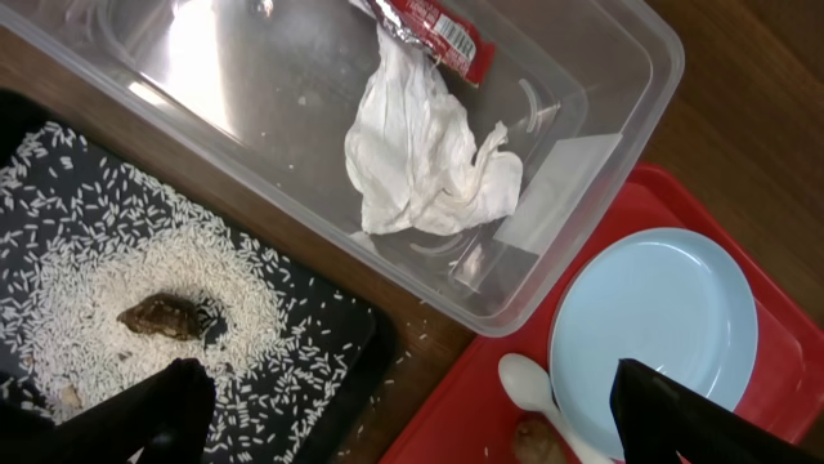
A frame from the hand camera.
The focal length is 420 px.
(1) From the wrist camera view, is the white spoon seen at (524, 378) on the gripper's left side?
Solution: nope
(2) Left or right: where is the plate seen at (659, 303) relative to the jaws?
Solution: right
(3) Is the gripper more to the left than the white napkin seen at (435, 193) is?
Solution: yep
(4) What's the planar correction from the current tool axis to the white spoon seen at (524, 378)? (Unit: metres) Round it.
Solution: 0.09 m right / 0.17 m down
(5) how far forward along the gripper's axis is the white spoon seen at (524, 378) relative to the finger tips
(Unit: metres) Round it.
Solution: 0.17 m
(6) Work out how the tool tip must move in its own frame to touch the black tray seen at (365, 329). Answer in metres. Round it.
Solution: 0.03 m left / 0.12 m down / 0.17 m forward
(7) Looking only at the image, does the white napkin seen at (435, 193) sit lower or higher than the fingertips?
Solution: higher
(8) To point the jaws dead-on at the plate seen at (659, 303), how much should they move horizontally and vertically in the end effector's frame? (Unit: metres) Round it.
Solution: 0.20 m right / 0.13 m down
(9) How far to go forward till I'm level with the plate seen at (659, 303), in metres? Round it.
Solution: 0.21 m
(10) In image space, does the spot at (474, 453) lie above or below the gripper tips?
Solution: below
